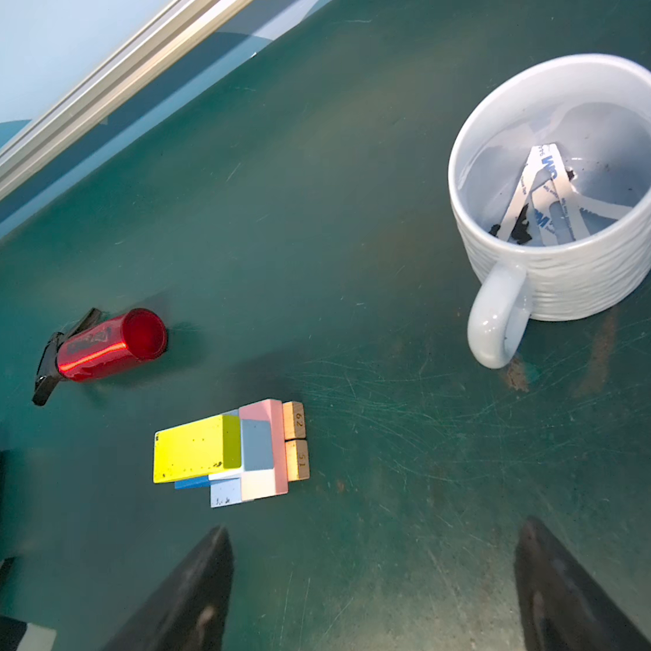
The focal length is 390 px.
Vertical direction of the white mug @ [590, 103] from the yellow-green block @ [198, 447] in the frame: up
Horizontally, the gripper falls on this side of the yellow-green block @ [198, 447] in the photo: right
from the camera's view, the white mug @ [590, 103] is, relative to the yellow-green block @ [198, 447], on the right.
